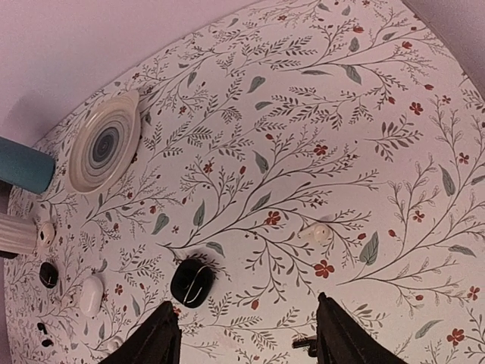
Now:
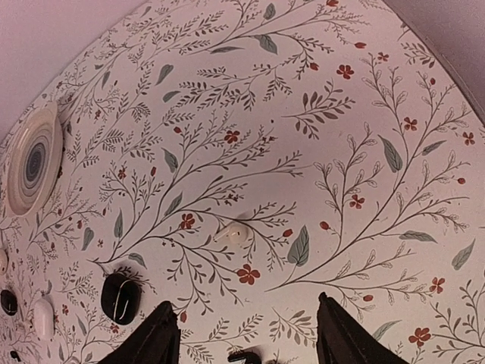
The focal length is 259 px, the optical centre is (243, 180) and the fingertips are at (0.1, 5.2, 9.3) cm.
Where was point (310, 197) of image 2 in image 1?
[382, 208]
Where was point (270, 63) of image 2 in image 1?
[355, 91]
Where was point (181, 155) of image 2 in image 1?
[272, 160]
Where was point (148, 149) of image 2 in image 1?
[238, 150]
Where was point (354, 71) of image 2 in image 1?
[423, 109]
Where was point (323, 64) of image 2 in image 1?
[399, 99]
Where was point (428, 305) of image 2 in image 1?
[465, 309]
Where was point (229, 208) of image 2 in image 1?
[314, 210]
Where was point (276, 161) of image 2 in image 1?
[357, 175]
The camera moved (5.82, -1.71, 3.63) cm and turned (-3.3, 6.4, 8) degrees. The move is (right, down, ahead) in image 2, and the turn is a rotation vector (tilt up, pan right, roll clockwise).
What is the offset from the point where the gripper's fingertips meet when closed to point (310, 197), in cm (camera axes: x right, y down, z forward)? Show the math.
Same point in image 1: (382, 208)
Lens distortion: too large to triangulate
Depth by eye ≈ 20.8 cm
Right of the camera = (x − centre x) × depth / focal length = (310 − 243) × 20.8 / 259 = 5.4 cm
Down from the camera = (y − centre y) × depth / focal length = (197 − 180) × 20.8 / 259 = 1.4 cm
Offset = (right, down, depth) − fingertips = (5.4, 1.4, 20.8) − (0.1, 5.2, 9.3) = (5.3, -3.8, 11.5) cm
Is that point where the fingertips would close? no
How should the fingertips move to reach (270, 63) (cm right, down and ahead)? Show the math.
Same point in image 1: (355, 91)
Lens distortion: too large to triangulate
Depth by eye ≈ 24.7 cm
Right of the camera ≈ 2.8 cm
Down from the camera ≈ -12.0 cm
Offset = (right, down, depth) − fingertips = (2.8, -12.0, 24.7) − (0.1, 5.2, 9.3) = (2.7, -17.2, 15.4) cm
Is that point where the fingertips would close? no
